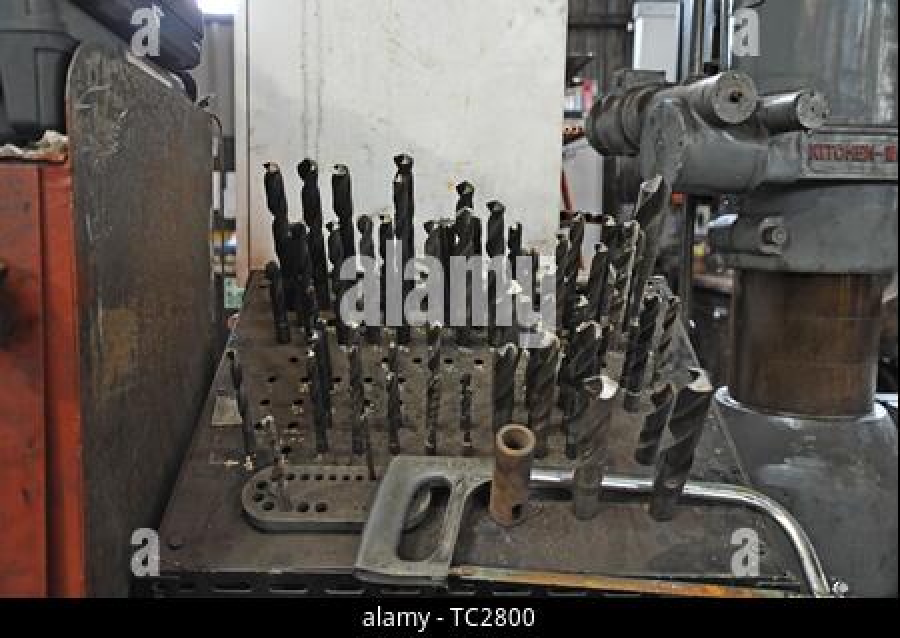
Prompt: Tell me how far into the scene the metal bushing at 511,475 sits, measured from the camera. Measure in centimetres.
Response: 91.5 centimetres.

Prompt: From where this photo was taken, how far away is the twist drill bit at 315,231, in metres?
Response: 1.218 metres.

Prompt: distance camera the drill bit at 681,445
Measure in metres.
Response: 0.960 metres.

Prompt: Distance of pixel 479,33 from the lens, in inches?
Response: 58.1 inches.

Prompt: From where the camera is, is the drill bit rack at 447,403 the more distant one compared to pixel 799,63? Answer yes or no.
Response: No.

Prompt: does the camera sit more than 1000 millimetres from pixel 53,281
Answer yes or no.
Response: No.

